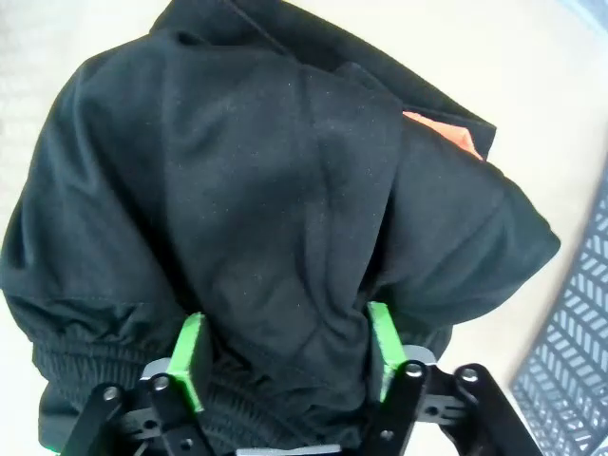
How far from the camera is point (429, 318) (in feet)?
0.440

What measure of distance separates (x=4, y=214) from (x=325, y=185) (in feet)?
0.854

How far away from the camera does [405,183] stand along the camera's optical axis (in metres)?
0.108

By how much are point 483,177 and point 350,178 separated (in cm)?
4.8

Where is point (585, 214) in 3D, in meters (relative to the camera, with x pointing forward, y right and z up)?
(0.216, 0.233, 0.018)

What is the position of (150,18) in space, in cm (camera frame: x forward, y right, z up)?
(16.5, -9.1, 13.1)

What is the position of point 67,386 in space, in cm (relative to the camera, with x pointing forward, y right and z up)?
(11.7, -10.3, -6.6)

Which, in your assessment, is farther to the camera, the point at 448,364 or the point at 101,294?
the point at 448,364

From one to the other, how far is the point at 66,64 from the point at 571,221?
0.386 metres

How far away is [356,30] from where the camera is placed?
173mm

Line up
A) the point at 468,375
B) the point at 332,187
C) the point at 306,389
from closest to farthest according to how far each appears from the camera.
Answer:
1. the point at 468,375
2. the point at 332,187
3. the point at 306,389

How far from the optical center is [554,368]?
219mm

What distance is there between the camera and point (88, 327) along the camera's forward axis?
11.6 centimetres

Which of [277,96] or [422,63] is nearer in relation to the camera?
[277,96]

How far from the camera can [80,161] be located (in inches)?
3.99

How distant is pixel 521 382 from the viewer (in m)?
0.256

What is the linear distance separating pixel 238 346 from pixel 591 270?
0.879ft

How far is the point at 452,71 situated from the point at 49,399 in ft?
1.000

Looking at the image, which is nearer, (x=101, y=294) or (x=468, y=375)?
(x=468, y=375)

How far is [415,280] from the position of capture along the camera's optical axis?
119mm

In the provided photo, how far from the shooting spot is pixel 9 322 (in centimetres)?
23.3

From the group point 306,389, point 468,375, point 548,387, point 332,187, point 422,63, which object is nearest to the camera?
point 468,375

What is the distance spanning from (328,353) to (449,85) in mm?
170
